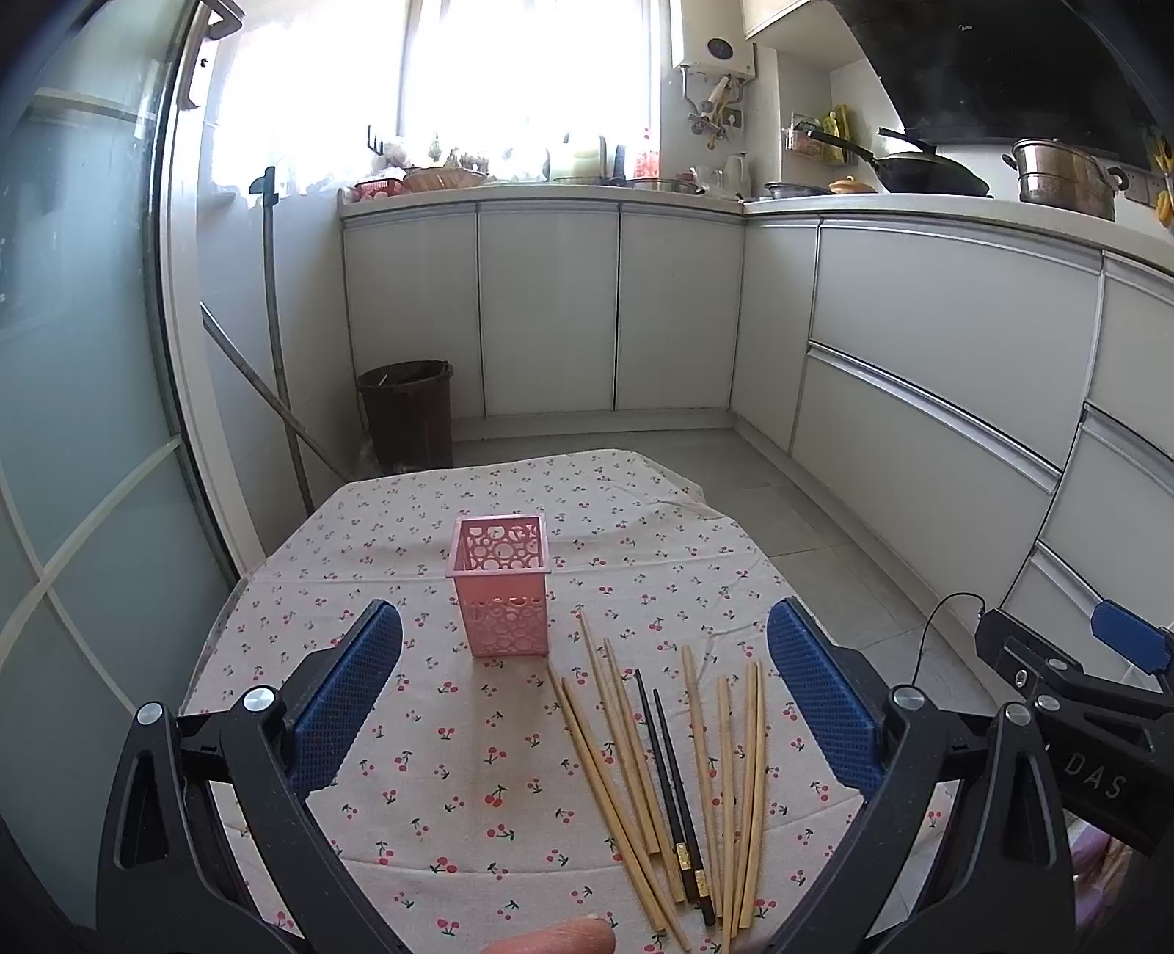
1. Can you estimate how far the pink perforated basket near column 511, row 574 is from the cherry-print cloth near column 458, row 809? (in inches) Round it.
7
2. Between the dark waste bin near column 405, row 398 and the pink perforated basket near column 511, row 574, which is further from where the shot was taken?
dark waste bin
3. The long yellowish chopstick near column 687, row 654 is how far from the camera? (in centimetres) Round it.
37
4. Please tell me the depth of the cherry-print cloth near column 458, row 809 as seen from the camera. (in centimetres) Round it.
24
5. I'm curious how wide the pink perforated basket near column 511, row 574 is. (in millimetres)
68
